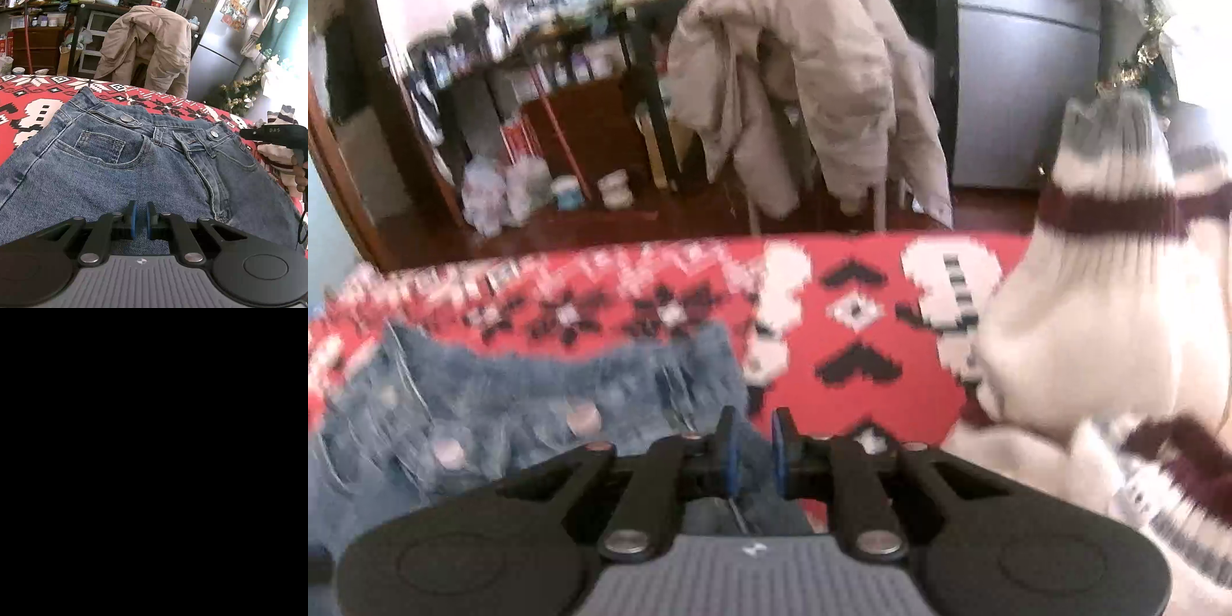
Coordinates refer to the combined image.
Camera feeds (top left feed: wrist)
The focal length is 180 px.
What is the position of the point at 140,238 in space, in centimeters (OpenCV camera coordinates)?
(-1.1, 7.3, 14.1)

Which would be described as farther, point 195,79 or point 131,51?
point 195,79

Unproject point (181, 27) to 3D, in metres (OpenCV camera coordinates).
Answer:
(0.155, -0.664, 0.744)

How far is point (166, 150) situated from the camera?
0.241m

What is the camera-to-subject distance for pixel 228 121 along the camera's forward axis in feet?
1.498

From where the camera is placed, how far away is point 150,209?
0.122 m

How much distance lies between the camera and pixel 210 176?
227 millimetres

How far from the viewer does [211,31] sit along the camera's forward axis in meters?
1.155

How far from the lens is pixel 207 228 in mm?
82

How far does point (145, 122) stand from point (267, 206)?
24.2 centimetres

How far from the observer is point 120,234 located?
8.9cm

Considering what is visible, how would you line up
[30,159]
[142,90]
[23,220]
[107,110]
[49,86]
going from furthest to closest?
[142,90]
[49,86]
[107,110]
[30,159]
[23,220]

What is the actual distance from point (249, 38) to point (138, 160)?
1550 millimetres

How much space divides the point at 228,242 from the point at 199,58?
1566mm

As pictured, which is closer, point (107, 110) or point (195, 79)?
point (107, 110)

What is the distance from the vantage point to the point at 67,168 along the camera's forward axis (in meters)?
0.164

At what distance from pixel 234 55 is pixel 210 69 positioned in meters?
0.297
